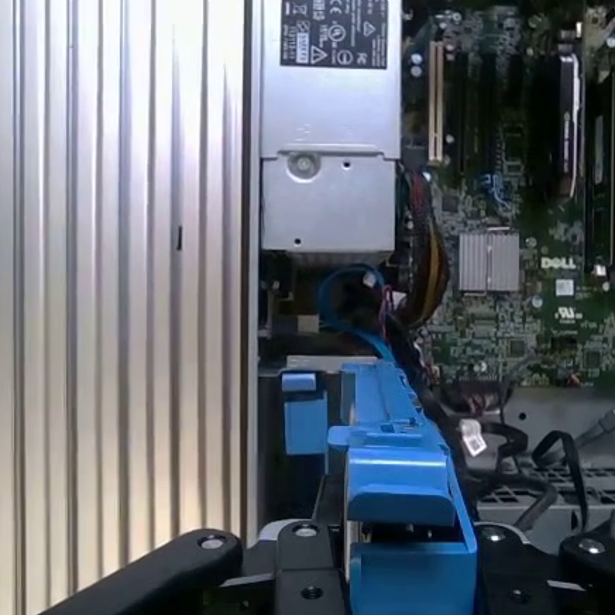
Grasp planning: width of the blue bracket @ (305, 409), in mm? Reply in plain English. The width of the blue bracket @ (305, 409) is 20mm.
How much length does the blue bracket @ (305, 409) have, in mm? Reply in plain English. Tip to tip, the blue bracket @ (305, 409) measures about 40mm.
